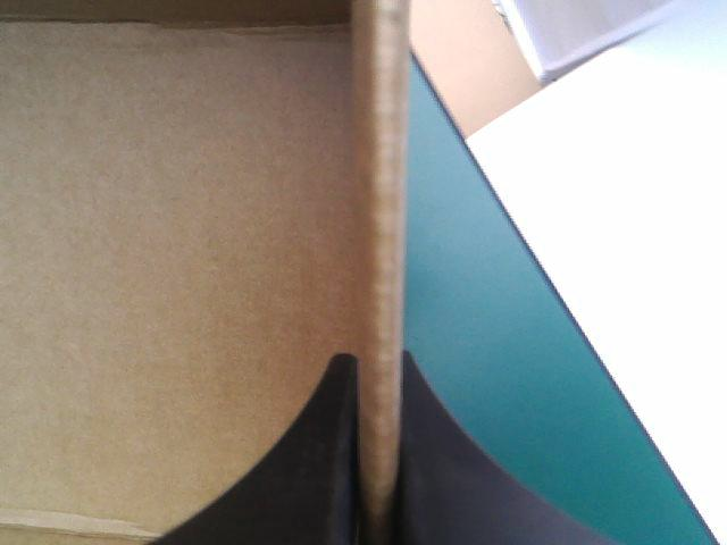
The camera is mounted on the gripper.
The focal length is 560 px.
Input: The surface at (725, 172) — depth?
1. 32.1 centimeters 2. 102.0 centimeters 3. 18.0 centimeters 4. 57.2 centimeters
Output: 1
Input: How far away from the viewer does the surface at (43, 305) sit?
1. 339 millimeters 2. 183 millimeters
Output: 2
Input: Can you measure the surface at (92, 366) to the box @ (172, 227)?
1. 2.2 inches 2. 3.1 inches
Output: 1
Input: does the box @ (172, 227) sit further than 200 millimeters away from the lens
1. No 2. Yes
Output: 1
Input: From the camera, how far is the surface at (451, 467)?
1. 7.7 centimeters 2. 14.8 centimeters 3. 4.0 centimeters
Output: 1
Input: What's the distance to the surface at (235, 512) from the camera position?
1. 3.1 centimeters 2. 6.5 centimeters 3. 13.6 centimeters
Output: 2
